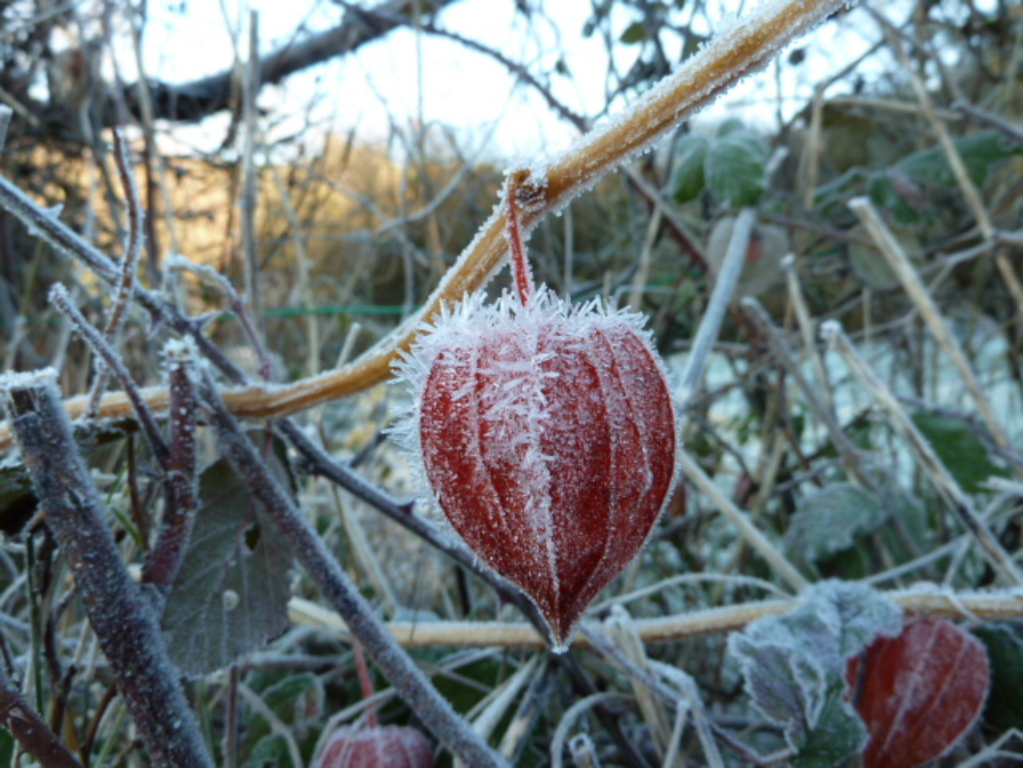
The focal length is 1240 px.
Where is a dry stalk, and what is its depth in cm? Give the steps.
Position in the image: (926, 309)
Opposite edges: (859, 197), (1009, 444)
Size in pixels = √((1009 - 859)² + (444 - 197)²) = 289 px
True size ≈ 8.7 cm
Depth = focal length × true size / size in pixels = 1240 × 8.7 / 289 = 37.3 cm
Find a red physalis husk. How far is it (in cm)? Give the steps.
Position in the image: (542, 440)
Opposite edges: (501, 300), (590, 600)
Size in pixels = √((590 - 501)² + (600 - 300)²) = 313 px
True size ≈ 5.1 cm
Depth = focal length × true size / size in pixels = 1240 × 5.1 / 313 = 20.2 cm
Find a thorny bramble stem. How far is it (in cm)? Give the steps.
Position in the image: (405, 519)
Opposite edges: (277, 423), (545, 624)
Size in pixels = √((545 - 277)² + (624 - 423)²) = 335 px
True size ≈ 7.6 cm
Depth = focal length × true size / size in pixels = 1240 × 7.6 / 335 = 28.1 cm
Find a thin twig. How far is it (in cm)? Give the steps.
Position in the image: (127, 263)
Opposite edges: (91, 416), (123, 138)
Size in pixels = √((123 - 91)² + (416 - 138)²) = 280 px
True size ≈ 5.5 cm
Depth = focal length × true size / size in pixels = 1240 × 5.5 / 280 = 24.4 cm
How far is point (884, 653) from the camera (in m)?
0.301
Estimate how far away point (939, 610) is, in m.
0.297
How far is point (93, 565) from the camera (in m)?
0.222
